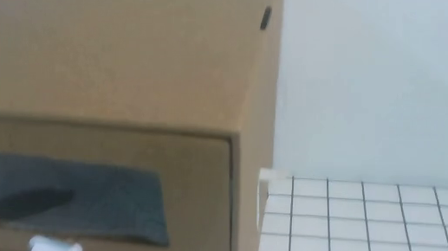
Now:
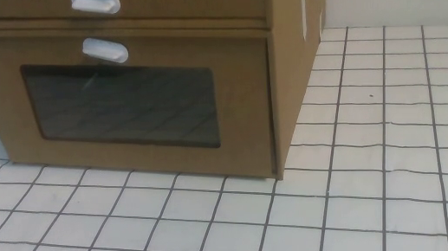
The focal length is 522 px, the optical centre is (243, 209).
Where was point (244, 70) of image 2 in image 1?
out of view
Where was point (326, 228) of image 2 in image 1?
out of view
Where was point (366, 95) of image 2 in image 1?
out of view
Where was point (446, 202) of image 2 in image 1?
out of view
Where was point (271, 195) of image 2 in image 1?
out of view
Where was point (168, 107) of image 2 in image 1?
out of view
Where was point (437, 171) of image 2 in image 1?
out of view
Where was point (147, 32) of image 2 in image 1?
out of view
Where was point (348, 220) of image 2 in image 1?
out of view
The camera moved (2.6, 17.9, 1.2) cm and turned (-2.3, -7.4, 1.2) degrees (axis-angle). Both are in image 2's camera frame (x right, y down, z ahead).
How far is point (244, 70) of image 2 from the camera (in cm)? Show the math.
Same point in image 1: out of view, so can't triangulate
Depth by eye ≈ 43.1 cm
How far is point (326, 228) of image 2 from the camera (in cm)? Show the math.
Same point in image 1: out of view, so can't triangulate
Depth by eye ≈ 44.2 cm
